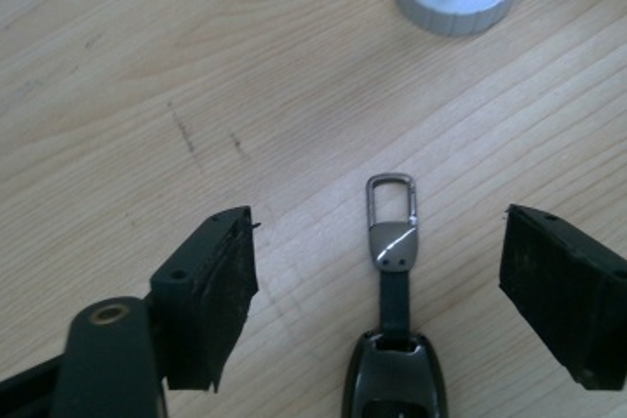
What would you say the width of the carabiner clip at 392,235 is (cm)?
About 2.1 centimetres.
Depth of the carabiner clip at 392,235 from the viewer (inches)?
About 6.3 inches.
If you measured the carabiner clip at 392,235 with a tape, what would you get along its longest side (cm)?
About 4.3 centimetres.
